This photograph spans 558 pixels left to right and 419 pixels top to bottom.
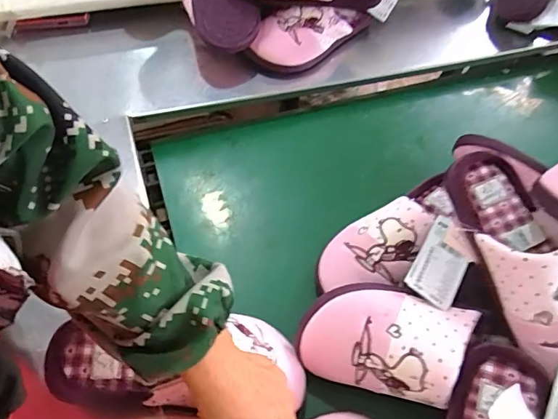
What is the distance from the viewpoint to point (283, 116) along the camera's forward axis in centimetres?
69.8

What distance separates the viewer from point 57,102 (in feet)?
0.84

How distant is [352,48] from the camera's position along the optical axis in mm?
747

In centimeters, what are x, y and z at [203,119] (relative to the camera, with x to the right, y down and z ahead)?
(-11.7, -13.8, 66.9)

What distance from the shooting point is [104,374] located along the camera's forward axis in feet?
1.29

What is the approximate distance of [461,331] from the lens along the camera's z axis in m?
0.44

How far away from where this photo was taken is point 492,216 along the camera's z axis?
474 millimetres

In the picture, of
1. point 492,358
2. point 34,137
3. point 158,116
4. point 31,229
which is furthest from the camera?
point 158,116

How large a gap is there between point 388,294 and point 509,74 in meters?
0.51

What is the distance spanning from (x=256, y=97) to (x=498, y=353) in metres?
0.45

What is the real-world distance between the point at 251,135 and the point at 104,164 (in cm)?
43.7

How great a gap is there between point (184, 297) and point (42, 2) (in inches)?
26.87

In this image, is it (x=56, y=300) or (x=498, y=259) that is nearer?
(x=56, y=300)

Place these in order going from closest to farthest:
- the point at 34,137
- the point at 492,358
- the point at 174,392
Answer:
the point at 34,137
the point at 174,392
the point at 492,358

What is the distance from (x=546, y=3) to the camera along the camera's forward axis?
0.72 meters

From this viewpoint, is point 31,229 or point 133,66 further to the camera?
point 133,66

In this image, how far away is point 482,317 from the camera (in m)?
0.47

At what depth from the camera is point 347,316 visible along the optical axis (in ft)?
1.49

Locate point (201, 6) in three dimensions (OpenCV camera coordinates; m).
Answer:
(-0.126, -0.325, 0.686)

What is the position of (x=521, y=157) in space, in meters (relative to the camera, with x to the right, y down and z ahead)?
(0.270, -0.061, 0.534)

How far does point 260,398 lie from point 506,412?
190mm

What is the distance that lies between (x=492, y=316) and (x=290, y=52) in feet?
1.46

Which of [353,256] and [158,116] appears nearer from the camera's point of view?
[353,256]
